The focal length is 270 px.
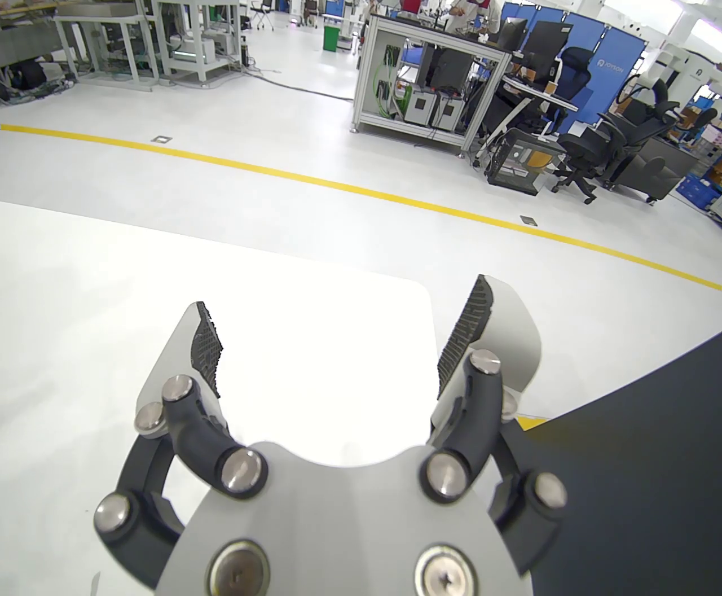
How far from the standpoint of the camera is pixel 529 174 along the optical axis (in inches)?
91.31

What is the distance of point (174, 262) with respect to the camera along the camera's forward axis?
1.343ft

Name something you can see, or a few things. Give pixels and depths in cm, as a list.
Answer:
- table (113,270): 38.3 cm

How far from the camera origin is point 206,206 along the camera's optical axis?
1559 mm

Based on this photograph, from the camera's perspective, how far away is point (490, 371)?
0.261 feet

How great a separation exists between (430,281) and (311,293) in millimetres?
1145

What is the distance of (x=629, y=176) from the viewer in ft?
8.755

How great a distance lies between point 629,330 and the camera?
57.83 inches

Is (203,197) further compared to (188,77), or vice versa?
(188,77)

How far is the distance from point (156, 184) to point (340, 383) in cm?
193.2

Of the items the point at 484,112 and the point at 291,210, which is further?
the point at 484,112

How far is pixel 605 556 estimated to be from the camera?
43.1 cm

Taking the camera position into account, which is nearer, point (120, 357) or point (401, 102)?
point (120, 357)

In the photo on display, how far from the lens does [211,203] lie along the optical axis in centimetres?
158.8

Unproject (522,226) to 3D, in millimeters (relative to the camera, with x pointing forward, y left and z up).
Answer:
(1979, -1320, 497)

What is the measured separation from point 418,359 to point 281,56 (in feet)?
19.391

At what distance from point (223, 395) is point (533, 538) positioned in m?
0.303

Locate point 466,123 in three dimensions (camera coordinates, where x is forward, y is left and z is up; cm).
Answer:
(259.3, -117.8, 168.3)
